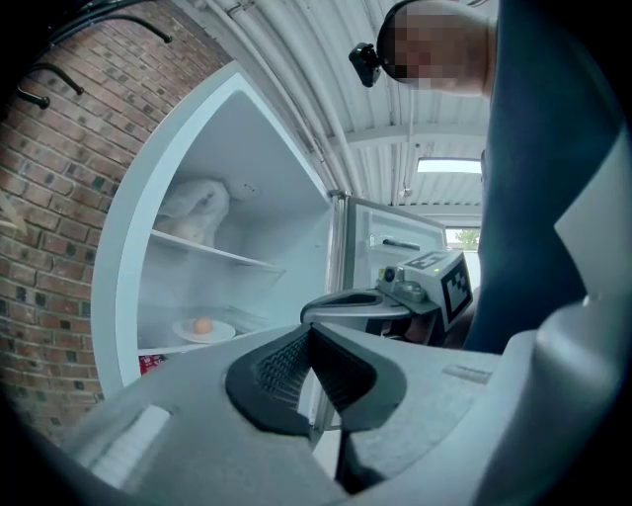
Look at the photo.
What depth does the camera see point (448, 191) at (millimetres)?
2280
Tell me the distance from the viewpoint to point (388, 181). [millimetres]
2391
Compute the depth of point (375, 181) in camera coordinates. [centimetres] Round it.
245
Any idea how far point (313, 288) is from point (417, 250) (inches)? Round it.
14
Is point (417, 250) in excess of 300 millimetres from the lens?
yes
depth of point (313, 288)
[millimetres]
473
